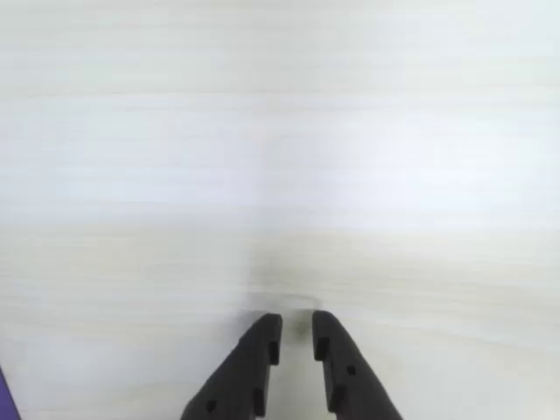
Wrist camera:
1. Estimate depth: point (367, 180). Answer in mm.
105 millimeters, roughly.
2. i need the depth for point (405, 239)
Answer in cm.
Roughly 10.6 centimeters from the viewpoint.
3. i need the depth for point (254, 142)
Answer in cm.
Its depth is about 10.8 centimeters.
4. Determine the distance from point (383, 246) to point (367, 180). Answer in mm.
It comes to 24 millimeters.
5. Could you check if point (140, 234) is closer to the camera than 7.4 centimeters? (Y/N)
N
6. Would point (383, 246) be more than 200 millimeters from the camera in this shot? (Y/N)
N
